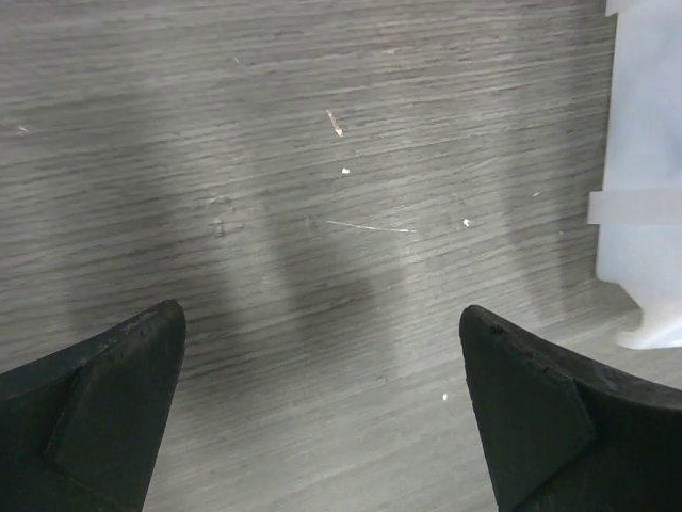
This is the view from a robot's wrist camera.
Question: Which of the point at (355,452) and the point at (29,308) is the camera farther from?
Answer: the point at (355,452)

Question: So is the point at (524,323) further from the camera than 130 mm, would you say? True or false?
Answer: true

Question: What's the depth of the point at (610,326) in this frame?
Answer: 219 mm

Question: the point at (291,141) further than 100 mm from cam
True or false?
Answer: true

